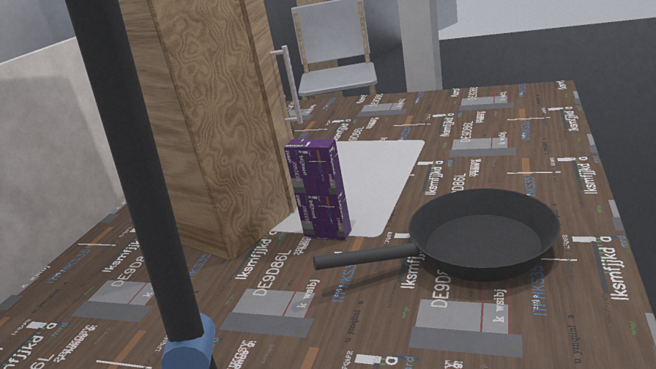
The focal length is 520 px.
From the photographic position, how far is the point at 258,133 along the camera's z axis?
3.177 ft

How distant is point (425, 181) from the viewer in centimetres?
110.9

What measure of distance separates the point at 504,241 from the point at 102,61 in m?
0.680

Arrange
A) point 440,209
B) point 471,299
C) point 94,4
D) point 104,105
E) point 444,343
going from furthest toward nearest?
1. point 440,209
2. point 471,299
3. point 444,343
4. point 104,105
5. point 94,4

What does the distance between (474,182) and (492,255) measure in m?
0.261

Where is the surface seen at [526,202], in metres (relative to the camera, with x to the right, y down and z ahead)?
(0.348, 0.031, 0.905)

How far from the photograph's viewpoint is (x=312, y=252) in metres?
0.946

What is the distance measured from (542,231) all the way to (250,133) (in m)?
0.537

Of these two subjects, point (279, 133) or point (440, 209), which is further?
point (279, 133)

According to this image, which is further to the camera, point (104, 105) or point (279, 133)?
point (279, 133)

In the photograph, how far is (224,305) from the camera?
852mm

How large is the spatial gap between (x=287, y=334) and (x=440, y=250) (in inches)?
11.66

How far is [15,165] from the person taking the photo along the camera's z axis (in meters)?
1.007

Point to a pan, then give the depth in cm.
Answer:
(470,236), 89.9 cm

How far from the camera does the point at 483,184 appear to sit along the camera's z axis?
105.5 cm

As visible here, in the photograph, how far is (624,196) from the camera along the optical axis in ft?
7.296

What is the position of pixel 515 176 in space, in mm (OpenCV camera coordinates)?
(387, -17, 1064)

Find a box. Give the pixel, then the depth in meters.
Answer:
(318, 188), 0.922 meters

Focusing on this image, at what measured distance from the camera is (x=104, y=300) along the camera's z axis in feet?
3.033
